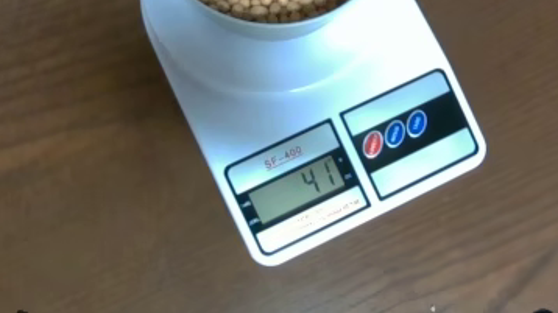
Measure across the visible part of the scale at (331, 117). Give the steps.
Physical size ≈ 15.1 cm
Edge pixels: (185, 116), (417, 5)
Apparent size = √((417 − 185)² + (116 − 5)²) = 257 px
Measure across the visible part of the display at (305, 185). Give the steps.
Physical size ≈ 5.1 cm
Edge pixels: (256, 208), (338, 170)
Apparent size = √((338 − 256)² + (208 − 170)²) = 90 px
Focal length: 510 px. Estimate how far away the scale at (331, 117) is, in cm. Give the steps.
Depth = focal length × physical size / apparent size = 510 × 15.1 / 257 = 30.0 cm
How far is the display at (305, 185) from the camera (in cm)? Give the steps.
Depth = focal length × physical size / apparent size = 510 × 5.1 / 90 = 28.9 cm
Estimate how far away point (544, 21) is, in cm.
32.8
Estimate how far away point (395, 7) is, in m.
0.299
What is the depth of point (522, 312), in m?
0.298
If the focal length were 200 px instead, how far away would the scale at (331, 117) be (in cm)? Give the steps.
Depth = focal length × physical size / apparent size = 200 × 15.1 / 257 = 11.8 cm
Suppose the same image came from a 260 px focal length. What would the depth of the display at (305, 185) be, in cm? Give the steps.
Depth = focal length × physical size / apparent size = 260 × 5.1 / 90 = 14.7 cm
